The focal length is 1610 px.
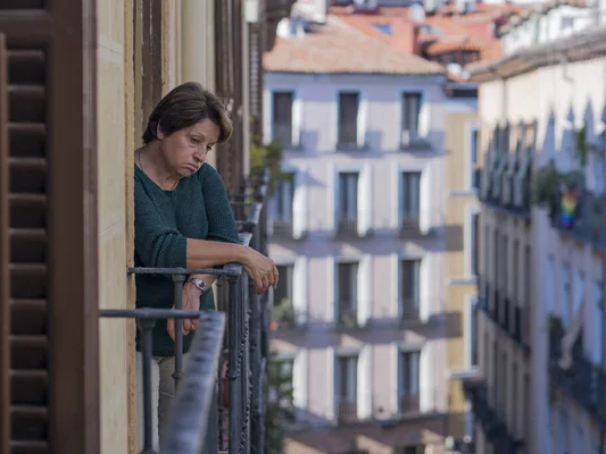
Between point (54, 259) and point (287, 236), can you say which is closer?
point (54, 259)

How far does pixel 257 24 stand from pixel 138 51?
1312cm

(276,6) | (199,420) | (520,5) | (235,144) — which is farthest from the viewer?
(520,5)

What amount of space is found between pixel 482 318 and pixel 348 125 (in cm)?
669

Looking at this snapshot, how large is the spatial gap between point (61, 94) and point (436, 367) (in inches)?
1617

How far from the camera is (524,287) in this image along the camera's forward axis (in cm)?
3405

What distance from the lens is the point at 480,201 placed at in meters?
40.8

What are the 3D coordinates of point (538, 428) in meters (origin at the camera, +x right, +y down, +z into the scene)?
(4.76, 4.08, 32.52)

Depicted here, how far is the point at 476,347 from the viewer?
45.1 metres

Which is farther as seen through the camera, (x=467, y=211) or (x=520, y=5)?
(x=520, y=5)

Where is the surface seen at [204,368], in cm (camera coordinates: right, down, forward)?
(-18, 26, 294)

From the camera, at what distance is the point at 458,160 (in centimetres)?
4536

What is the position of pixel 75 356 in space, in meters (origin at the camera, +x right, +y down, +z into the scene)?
(-0.41, 0.24, 2.92)

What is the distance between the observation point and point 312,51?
4250 centimetres

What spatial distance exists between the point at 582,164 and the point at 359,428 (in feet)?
51.6

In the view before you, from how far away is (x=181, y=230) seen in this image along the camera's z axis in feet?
17.3

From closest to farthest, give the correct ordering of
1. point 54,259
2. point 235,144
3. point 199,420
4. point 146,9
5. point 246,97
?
point 199,420 → point 54,259 → point 146,9 → point 235,144 → point 246,97

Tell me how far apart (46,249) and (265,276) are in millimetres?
2333

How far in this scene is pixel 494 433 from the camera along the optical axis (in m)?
36.7

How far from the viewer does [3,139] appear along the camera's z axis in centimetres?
282

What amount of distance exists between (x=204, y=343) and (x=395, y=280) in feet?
132

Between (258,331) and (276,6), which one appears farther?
(276,6)

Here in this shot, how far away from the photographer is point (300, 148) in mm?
42563
